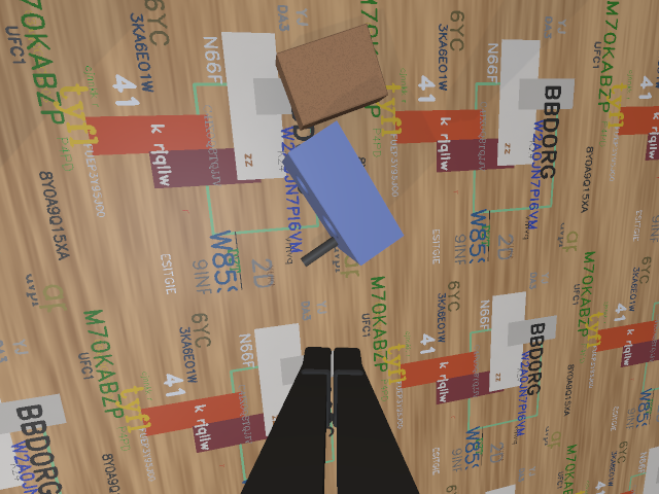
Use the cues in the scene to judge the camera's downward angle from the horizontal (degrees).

75 deg.

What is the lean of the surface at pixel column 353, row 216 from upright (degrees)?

90 deg.

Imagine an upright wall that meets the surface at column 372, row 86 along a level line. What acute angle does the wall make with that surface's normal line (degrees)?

0 deg.

